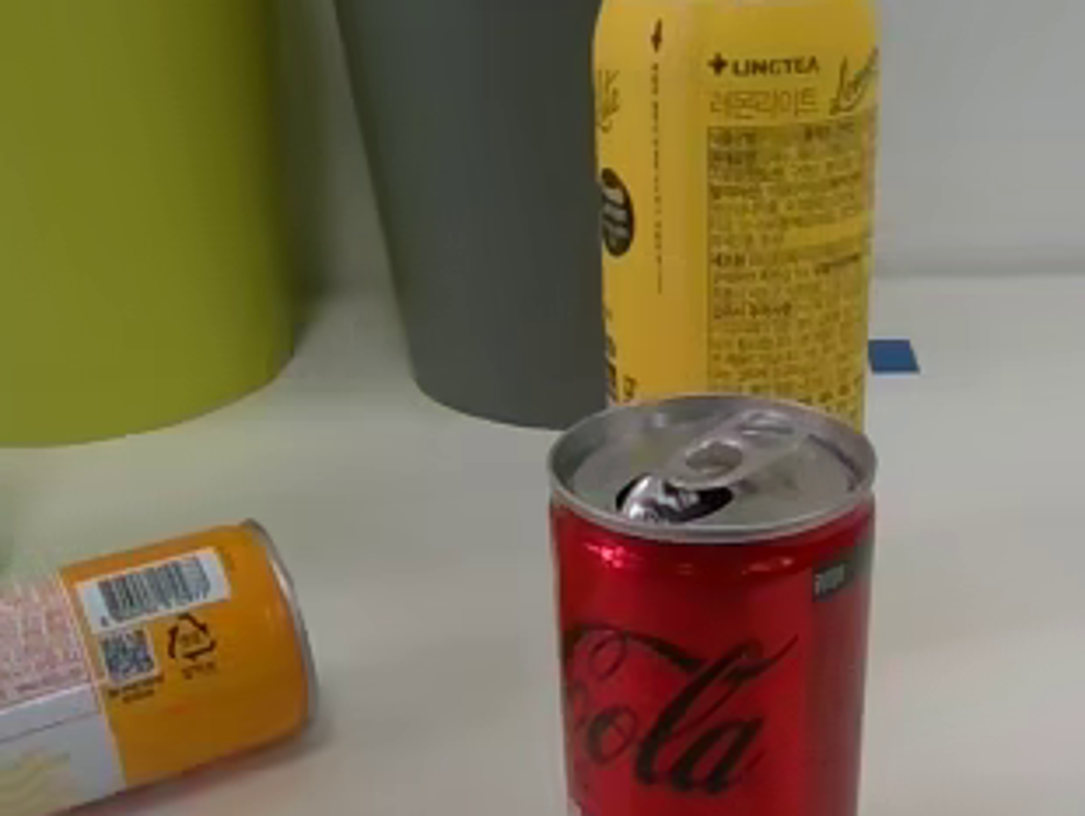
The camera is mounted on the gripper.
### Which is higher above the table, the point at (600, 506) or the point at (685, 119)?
point at (685, 119)

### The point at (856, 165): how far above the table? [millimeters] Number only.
127

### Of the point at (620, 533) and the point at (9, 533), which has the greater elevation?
point at (620, 533)

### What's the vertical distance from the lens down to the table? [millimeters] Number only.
196

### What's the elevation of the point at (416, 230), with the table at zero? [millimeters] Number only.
68

